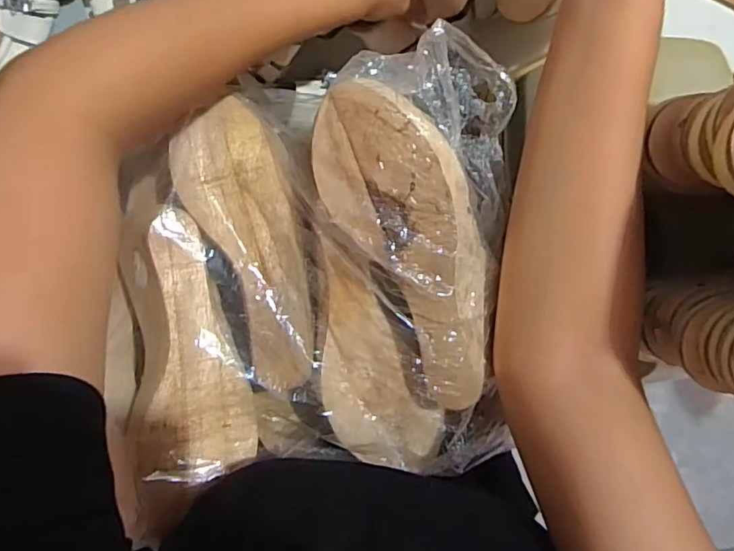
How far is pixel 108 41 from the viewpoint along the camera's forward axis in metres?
0.254

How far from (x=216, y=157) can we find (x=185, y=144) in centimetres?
2.1

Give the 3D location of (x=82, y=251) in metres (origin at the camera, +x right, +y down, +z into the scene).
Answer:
(-0.124, -0.011, 0.224)

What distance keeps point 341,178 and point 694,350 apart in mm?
212

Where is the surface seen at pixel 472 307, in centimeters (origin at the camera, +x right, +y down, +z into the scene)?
(6.3, 1.9, 32.9)

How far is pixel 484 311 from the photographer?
0.344m

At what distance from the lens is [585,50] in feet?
0.920

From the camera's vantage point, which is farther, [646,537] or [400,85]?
[400,85]

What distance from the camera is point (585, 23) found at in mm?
280

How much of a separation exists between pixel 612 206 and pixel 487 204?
2.78 inches

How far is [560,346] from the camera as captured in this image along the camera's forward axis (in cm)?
29.4

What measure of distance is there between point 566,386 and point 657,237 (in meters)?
0.188

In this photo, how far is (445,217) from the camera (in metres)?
0.297

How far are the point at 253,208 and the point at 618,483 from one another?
25.0 cm

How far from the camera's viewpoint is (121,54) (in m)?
0.255

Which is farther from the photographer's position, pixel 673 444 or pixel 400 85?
pixel 673 444

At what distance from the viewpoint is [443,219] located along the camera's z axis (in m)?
0.297

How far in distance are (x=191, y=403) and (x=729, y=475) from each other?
165.8cm

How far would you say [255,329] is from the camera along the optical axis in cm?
35.0

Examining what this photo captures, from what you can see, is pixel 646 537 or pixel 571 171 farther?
pixel 571 171

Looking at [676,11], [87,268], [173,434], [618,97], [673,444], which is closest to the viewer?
[87,268]

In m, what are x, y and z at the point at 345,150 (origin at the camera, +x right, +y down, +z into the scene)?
(-0.013, -0.072, 0.305)

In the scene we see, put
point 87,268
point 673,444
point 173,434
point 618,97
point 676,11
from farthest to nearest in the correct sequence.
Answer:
point 673,444
point 676,11
point 173,434
point 618,97
point 87,268
